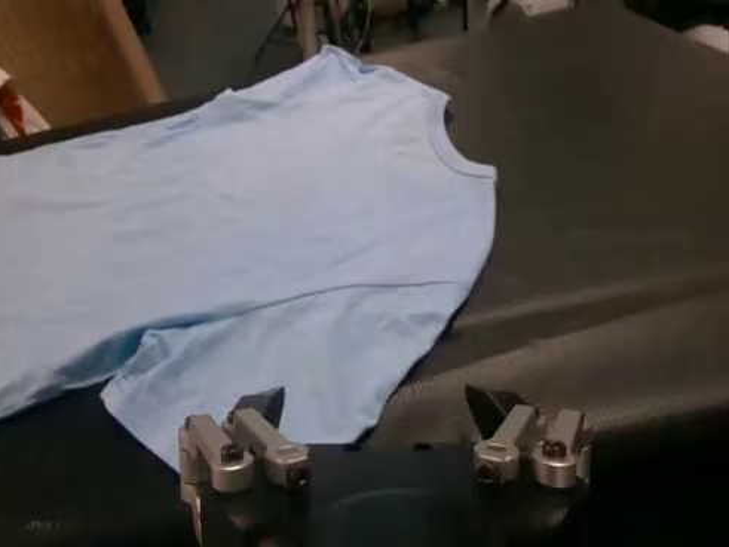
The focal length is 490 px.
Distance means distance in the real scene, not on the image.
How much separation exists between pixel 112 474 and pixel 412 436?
16.7cm

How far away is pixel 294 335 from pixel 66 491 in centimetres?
15.3

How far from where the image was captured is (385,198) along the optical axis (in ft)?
1.36

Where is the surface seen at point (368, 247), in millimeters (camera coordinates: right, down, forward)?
(3, -20, 371)

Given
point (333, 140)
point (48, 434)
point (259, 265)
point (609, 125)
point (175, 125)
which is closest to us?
point (48, 434)

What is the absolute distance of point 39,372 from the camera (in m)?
0.33

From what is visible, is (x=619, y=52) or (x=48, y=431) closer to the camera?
(x=48, y=431)

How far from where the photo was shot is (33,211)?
1.695 ft

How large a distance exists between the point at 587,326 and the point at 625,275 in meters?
0.05

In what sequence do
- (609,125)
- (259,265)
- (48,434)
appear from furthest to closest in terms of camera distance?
1. (609,125)
2. (259,265)
3. (48,434)

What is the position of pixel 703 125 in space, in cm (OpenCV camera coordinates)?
(28.1, -12.2, 41.0)

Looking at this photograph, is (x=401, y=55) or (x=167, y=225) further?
(x=401, y=55)

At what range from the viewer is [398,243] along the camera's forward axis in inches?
14.48

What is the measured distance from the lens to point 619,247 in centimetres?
32.6

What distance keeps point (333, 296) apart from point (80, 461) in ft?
0.59

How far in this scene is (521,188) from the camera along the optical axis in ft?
1.29

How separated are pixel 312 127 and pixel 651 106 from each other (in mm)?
328

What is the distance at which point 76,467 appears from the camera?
271 mm

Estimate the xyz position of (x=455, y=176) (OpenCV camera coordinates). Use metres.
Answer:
(0.077, -0.083, 0.421)

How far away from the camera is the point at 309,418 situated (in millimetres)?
265

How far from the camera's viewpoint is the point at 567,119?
0.46 meters

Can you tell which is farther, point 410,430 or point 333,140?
point 333,140

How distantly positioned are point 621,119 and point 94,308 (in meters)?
0.48
